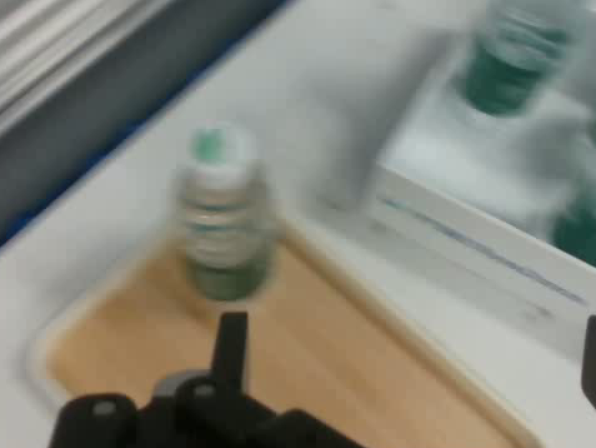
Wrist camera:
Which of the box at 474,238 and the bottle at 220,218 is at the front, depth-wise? The bottle, it seems.
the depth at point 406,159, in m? Maybe 0.588 metres.
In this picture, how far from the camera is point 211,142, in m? I'd say 0.362 metres.
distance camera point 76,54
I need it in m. It's roughly 0.592 metres from the lens.
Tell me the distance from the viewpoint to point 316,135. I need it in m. Maybe 0.596 metres.
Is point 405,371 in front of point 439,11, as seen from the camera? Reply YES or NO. YES
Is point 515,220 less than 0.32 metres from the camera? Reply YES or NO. NO
